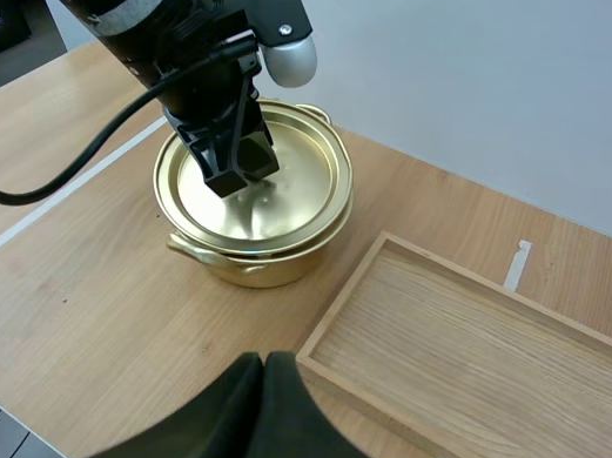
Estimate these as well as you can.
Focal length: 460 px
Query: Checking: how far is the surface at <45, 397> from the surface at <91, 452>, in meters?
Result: The distance is about 0.062 meters.
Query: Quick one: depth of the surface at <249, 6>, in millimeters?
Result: About 244 millimeters.
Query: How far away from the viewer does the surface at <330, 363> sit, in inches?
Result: Depth: 14.3 inches.
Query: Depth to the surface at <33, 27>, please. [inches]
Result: About 86.6 inches.
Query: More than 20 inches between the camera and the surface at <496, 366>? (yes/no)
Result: No
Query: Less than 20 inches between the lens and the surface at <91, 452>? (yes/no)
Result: Yes
